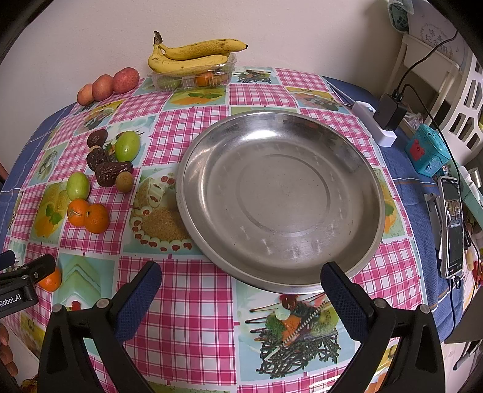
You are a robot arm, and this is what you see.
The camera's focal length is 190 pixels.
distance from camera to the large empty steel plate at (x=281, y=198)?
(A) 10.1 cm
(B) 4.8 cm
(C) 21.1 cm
C
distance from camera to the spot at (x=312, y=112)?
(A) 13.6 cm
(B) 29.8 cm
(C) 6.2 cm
B
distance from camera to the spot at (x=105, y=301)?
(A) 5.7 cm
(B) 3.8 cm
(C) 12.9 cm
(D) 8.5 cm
A
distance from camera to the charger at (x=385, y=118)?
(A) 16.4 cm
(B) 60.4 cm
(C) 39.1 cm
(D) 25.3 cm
D
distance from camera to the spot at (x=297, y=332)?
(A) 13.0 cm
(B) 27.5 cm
A
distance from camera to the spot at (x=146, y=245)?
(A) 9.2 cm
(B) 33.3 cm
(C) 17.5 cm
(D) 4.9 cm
C
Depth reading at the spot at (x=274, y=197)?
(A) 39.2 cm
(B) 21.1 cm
B
